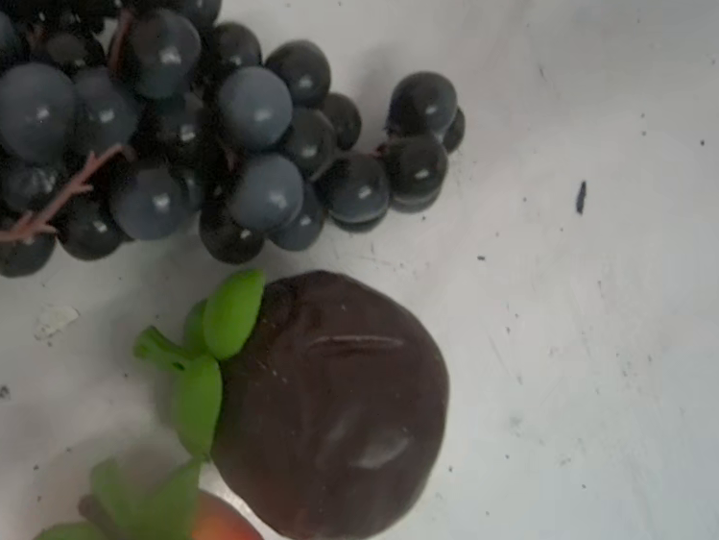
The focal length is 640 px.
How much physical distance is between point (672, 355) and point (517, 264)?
69 mm

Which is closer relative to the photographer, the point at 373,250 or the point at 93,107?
the point at 93,107

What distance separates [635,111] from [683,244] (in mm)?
48

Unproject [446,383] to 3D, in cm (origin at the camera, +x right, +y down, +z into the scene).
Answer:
(1.7, 2.4, 16.4)

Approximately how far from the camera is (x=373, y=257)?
217mm

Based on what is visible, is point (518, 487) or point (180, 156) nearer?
point (180, 156)

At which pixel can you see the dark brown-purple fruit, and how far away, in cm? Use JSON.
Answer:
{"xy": [336, 408], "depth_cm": 14.5}

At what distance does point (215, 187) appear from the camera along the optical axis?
150mm

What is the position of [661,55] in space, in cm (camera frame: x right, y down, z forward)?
(10.3, -7.5, 28.5)

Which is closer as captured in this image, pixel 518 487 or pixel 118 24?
pixel 118 24

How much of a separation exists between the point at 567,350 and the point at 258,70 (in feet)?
0.509

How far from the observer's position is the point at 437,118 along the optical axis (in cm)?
19.6

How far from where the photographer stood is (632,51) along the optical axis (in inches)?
10.95

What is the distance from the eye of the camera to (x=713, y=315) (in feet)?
0.955

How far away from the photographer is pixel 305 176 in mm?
161

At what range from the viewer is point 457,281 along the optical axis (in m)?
0.234

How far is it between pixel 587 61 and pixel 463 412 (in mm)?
126

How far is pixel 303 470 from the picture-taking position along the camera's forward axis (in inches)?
5.57
